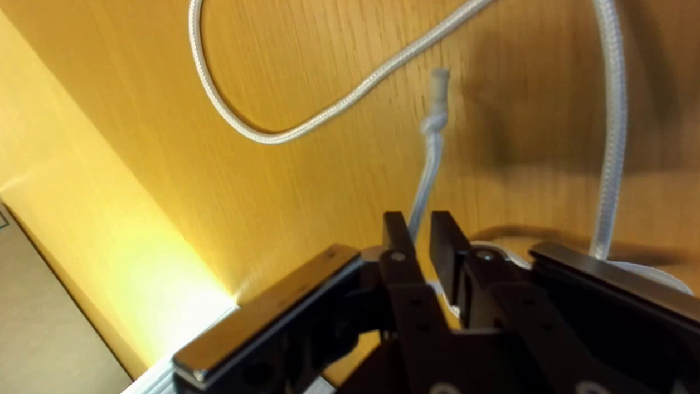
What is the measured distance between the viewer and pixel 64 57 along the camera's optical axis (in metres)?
0.326

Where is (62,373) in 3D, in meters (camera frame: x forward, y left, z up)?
(0.547, 0.384, -0.236)

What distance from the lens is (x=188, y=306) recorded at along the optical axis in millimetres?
412

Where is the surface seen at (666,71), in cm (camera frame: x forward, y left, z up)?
(15.3, -11.8, 4.7)

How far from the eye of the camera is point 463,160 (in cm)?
20.6

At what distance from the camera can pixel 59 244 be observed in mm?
496

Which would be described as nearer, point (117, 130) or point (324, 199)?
point (324, 199)

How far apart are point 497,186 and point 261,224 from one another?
0.566 ft

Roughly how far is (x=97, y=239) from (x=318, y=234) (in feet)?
0.977

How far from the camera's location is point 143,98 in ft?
0.995

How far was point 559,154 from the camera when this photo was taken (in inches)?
7.22

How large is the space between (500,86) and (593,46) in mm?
37

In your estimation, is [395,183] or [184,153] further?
[184,153]

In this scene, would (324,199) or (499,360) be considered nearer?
(499,360)

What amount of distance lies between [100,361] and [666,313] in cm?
68.3

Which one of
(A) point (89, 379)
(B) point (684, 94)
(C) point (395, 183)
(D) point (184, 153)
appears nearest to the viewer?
(B) point (684, 94)

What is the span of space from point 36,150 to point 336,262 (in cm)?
43.8

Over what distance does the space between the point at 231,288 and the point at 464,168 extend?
0.242 metres

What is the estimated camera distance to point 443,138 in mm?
205

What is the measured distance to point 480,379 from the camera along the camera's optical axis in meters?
0.081

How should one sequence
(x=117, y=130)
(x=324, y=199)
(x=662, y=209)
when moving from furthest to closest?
1. (x=117, y=130)
2. (x=324, y=199)
3. (x=662, y=209)

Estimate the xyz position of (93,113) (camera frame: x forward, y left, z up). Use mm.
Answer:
(341, 214, 69)

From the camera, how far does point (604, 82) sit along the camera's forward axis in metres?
0.163
